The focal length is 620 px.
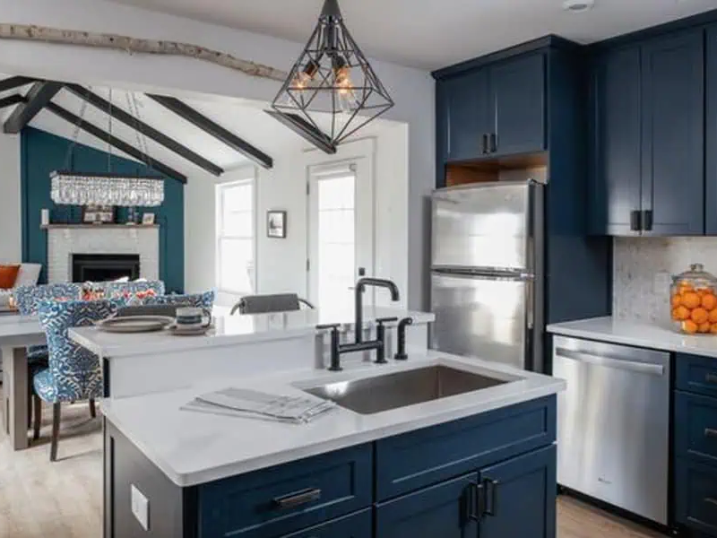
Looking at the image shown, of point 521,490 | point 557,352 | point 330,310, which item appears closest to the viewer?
point 521,490

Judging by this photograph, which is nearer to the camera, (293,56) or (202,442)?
(202,442)

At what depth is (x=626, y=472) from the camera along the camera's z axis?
307 centimetres

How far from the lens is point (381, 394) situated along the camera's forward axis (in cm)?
228

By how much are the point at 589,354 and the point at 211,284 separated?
620cm

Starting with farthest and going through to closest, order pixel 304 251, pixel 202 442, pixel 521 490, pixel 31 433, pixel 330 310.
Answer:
pixel 304 251 → pixel 31 433 → pixel 330 310 → pixel 521 490 → pixel 202 442

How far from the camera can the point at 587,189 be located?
3587mm

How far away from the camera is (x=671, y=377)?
2.90 meters

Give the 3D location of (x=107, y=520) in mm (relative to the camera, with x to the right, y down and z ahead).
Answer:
(-749, 752, 1826)

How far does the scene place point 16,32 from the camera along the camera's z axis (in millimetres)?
2586

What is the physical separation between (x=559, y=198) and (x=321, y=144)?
2.74 m

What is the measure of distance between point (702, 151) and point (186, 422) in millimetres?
2753

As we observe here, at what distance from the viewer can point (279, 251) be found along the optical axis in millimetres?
6717

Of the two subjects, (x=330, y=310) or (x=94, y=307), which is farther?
(x=94, y=307)

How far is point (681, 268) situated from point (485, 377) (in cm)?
189

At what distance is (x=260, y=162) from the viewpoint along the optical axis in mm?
6762

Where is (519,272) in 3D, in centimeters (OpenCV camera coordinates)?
(87, 2, 336)

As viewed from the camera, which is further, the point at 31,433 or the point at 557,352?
the point at 31,433

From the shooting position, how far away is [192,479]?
50.4 inches

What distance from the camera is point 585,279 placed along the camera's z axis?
12.0 feet

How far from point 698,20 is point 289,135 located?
387cm

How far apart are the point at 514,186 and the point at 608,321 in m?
1.00

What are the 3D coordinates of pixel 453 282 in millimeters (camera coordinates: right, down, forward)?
(571, 78, 3715)
